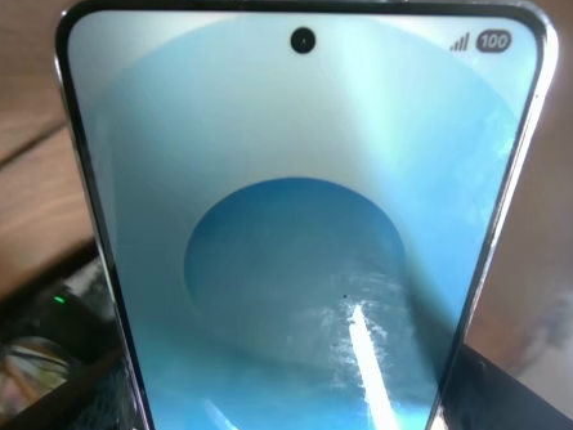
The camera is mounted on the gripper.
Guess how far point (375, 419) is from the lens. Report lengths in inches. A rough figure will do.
4 in

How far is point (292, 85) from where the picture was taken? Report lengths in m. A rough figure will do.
0.06 m

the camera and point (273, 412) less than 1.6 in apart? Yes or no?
no

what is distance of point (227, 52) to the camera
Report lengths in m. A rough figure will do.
0.06 m

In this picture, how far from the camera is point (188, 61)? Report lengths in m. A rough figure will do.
0.06 m

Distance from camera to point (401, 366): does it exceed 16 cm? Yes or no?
no

